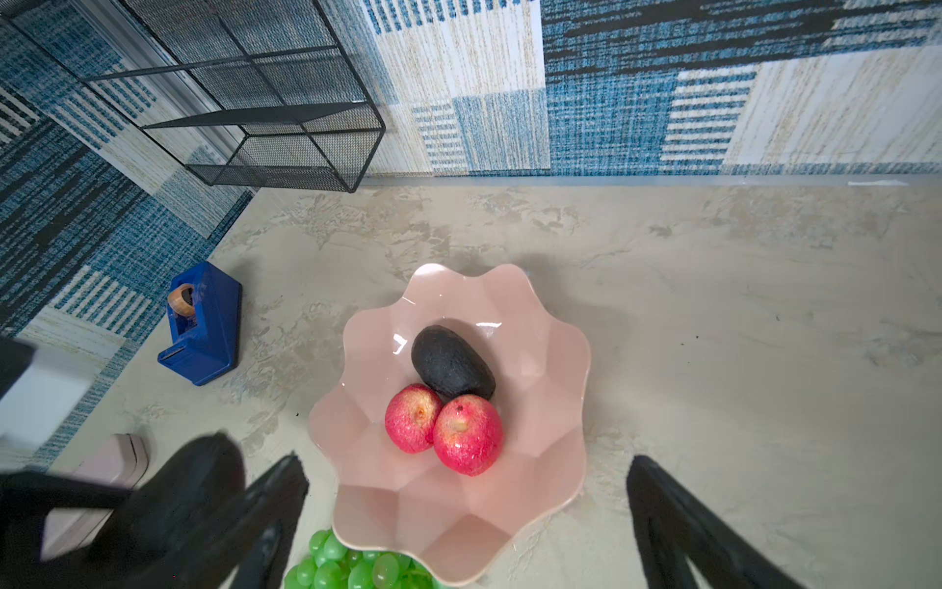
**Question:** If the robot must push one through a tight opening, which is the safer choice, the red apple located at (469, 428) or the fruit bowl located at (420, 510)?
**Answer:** the red apple

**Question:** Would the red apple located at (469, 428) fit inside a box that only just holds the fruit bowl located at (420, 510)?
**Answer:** yes

